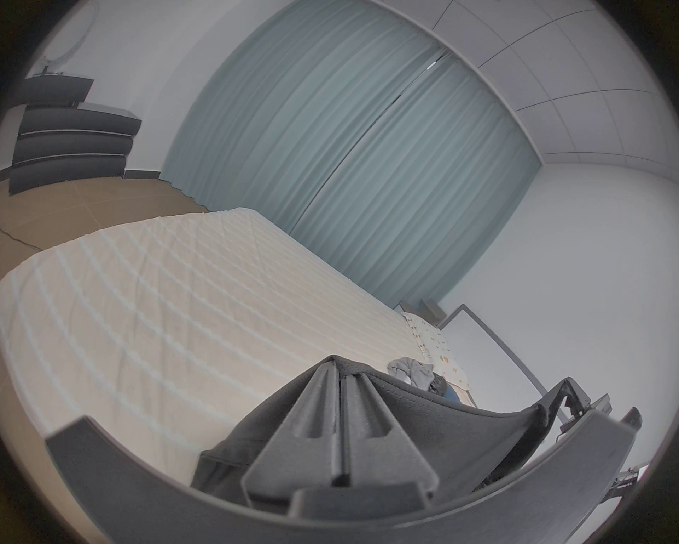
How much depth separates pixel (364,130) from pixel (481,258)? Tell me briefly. Approximately 1.3 feet.
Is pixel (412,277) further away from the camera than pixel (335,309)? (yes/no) yes
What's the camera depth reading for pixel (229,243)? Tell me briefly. About 2.3 feet from the camera.
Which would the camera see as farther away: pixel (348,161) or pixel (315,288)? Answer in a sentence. It's pixel (348,161).
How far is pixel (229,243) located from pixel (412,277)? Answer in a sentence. It's about 5.3 feet.
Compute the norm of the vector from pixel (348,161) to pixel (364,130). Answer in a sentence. They're about 1.0 feet apart.
